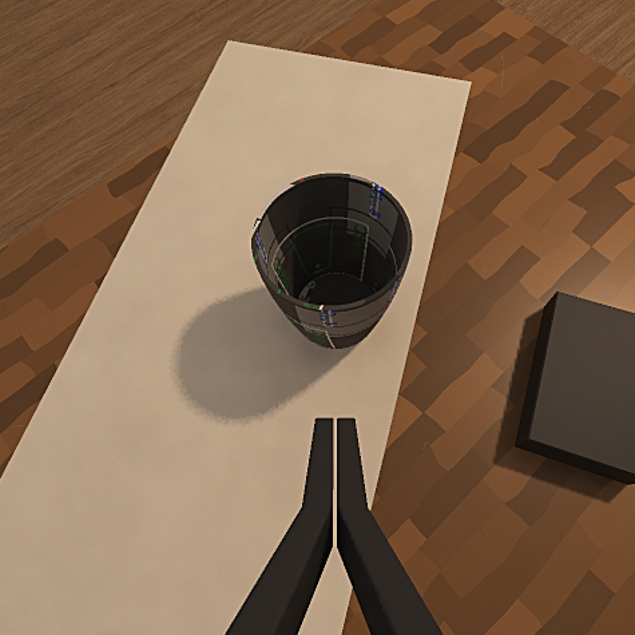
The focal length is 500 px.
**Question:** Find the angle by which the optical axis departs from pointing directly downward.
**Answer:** 24°.

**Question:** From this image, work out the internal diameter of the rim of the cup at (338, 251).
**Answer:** 8 cm.

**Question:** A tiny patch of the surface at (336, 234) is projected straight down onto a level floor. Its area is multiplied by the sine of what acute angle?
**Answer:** 9°.

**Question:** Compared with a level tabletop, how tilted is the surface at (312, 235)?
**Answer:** 81°.

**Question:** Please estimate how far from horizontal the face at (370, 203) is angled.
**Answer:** 85°.

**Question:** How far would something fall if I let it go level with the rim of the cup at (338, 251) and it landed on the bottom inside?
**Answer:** 8 cm.

